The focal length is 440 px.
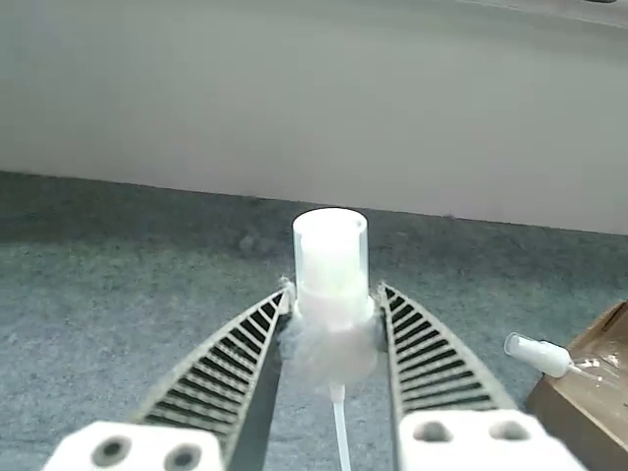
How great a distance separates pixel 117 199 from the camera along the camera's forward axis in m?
0.51

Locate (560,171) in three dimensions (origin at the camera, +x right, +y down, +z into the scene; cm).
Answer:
(28.1, -7.3, 51.0)

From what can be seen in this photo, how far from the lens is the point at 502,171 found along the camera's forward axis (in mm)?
510

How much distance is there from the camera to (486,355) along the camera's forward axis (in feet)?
1.34

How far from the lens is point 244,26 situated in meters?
0.41

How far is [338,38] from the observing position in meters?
0.42

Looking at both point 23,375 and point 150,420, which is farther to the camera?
point 23,375

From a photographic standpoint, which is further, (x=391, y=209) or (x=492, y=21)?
(x=391, y=209)

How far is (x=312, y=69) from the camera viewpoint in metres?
0.44

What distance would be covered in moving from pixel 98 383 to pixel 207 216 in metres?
0.22

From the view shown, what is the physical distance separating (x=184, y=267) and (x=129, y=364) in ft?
0.38

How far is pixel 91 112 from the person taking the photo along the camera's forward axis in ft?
1.50

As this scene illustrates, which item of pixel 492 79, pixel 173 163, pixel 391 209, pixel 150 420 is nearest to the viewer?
pixel 150 420

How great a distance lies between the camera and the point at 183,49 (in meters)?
0.42

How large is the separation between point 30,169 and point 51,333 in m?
0.23

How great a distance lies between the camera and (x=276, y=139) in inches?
19.01

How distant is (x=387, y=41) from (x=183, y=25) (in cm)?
18.9

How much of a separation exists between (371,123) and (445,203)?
0.14 m

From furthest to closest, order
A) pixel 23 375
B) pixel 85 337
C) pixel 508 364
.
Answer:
pixel 508 364 → pixel 85 337 → pixel 23 375

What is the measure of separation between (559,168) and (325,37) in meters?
0.30

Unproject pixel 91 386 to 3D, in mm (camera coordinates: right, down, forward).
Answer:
(-167, 114, 335)

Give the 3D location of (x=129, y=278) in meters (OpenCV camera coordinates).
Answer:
(-0.175, 0.041, 0.422)
